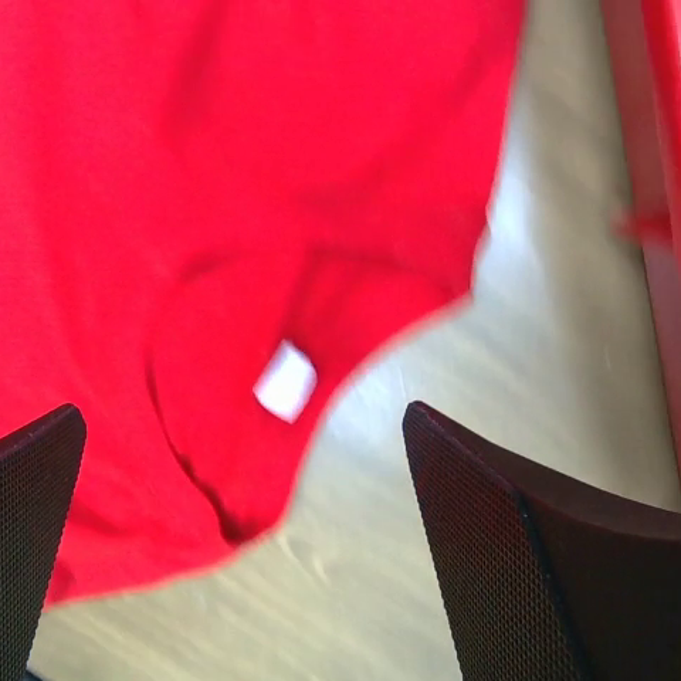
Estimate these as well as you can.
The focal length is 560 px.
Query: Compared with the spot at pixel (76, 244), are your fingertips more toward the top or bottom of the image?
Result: The fingertips are nearer the bottom of the image than the spot at pixel (76, 244).
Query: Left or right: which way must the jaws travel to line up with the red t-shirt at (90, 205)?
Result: Left, judging by the image.
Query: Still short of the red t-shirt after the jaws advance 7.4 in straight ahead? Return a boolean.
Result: false
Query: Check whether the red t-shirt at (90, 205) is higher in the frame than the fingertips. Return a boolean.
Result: True.
